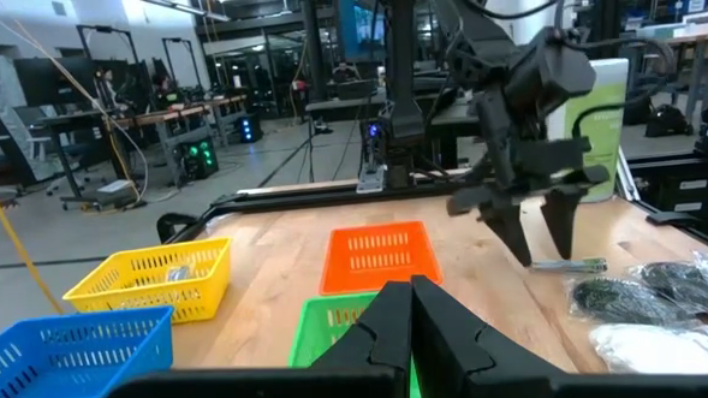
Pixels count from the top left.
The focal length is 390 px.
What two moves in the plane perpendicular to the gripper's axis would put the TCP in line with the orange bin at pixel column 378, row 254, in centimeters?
It's 0.4 centimeters left and 15.1 centimeters down in the gripper's frame.

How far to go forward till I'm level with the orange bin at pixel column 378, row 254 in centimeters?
34.9 centimeters or so.

